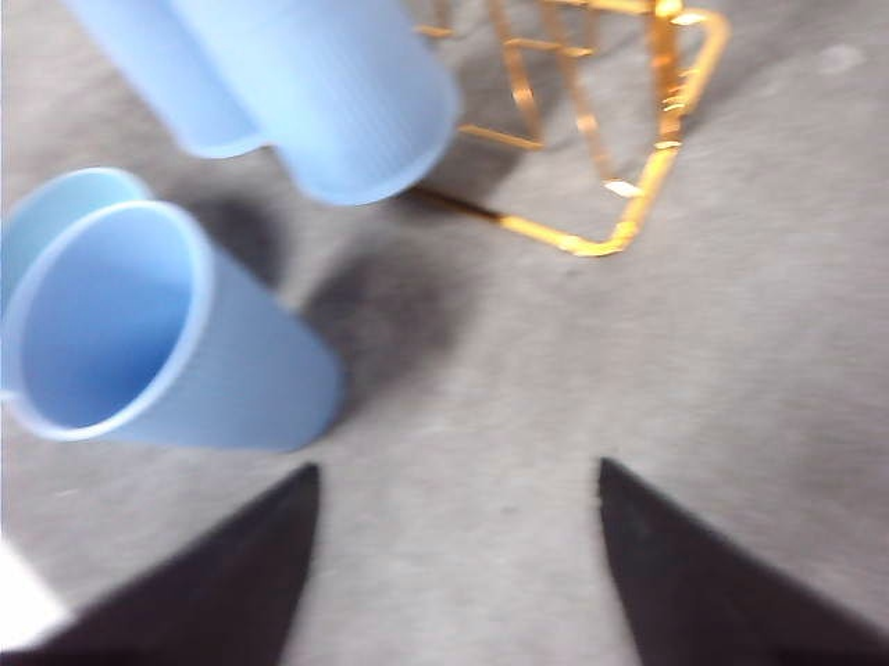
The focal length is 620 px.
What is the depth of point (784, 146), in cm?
25.8
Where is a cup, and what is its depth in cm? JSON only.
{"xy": [143, 339], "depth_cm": 26.8}
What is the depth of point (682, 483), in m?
0.227
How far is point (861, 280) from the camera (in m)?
0.230
